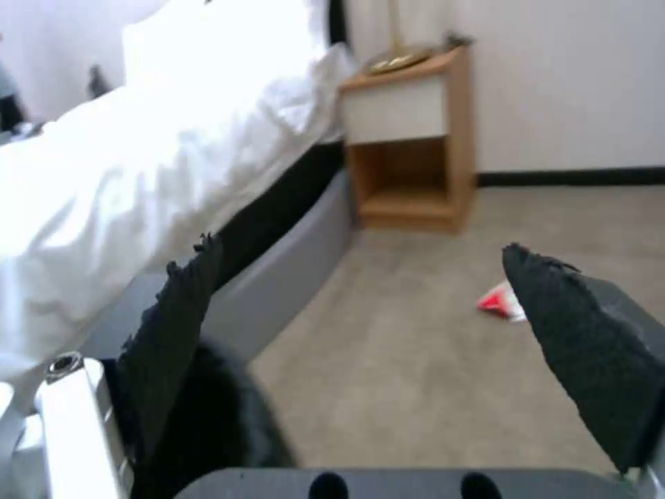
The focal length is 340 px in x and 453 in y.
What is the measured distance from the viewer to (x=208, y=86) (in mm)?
905

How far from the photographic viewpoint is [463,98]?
3.799 feet

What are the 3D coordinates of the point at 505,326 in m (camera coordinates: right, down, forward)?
(0.429, 0.138, 0.841)

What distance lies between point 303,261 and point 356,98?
0.47m

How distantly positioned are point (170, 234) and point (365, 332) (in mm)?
535

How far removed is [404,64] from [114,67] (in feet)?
6.37

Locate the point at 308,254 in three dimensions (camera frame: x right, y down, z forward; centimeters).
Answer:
(-8.1, 0.6, 109.3)

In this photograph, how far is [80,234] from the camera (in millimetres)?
597

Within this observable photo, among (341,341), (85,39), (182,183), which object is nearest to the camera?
(182,183)

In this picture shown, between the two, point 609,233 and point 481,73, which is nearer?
point 609,233

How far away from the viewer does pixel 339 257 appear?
1.24m

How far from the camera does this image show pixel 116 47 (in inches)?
82.18

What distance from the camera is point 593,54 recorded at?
41.53 inches

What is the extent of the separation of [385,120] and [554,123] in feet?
1.97

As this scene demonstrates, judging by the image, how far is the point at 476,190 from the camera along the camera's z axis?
1359 mm

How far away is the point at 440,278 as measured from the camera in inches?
40.72

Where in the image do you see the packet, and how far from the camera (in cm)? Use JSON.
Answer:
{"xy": [502, 302], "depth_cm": 86.8}

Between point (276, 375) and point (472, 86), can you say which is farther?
point (472, 86)
